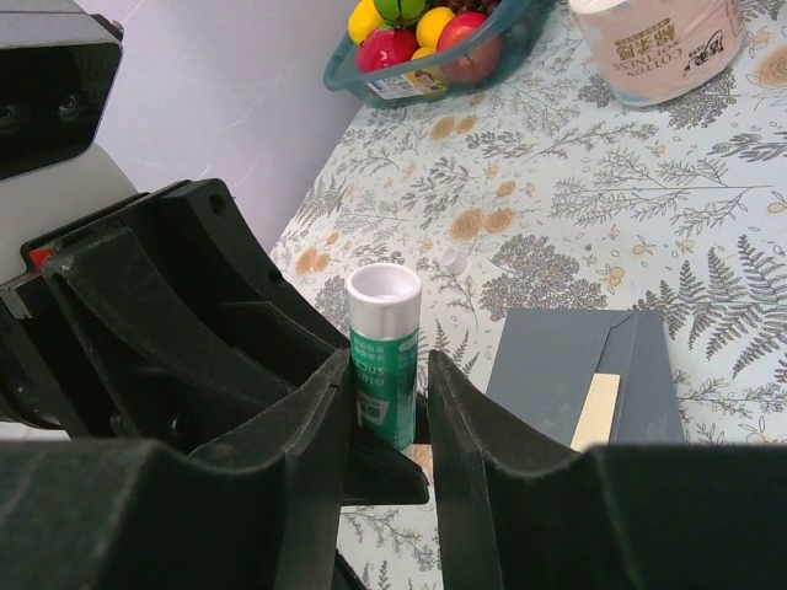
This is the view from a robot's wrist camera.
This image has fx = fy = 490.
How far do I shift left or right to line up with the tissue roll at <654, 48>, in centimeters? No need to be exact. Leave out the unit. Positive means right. +20
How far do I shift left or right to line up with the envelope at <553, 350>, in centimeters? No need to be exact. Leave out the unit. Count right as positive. +13
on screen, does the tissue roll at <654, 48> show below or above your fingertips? above
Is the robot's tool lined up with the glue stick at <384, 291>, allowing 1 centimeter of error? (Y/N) N
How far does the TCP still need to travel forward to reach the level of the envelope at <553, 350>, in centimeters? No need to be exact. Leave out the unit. 14
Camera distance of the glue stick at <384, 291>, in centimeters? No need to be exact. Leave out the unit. 13
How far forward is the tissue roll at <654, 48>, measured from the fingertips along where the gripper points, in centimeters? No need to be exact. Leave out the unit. 31
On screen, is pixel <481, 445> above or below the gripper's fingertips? below
